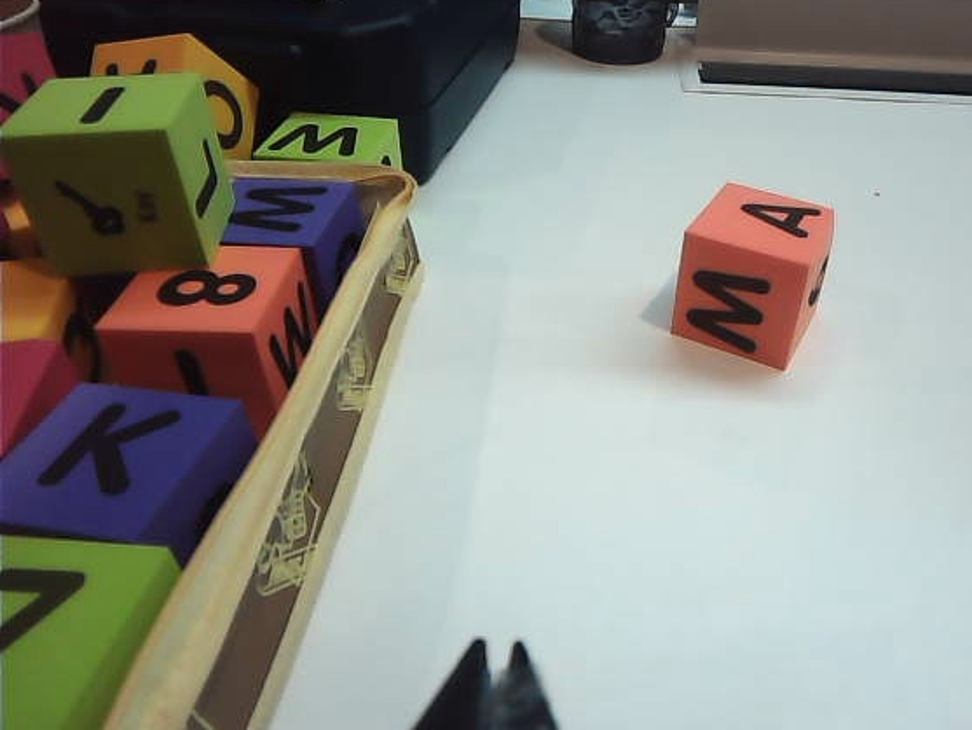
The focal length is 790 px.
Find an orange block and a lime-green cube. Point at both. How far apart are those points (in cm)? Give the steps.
Orange block: pixel (754, 275), depth: about 30.5 cm
Lime-green cube: pixel (121, 170), depth: about 25.1 cm
Difference across the image: about 21.4 cm
Depth difference = 30.5 - 25.1 = 5.4 cm
Straight-line distance = sqrt(difference across the image^2 + depth difference^2) = sqrt(21.4^2 + 5.4^2) = 22.1 cm
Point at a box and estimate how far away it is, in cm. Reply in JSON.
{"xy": [316, 460], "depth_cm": 24.1}
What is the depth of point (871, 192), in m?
0.450
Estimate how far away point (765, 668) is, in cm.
22.0
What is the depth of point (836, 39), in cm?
63.6
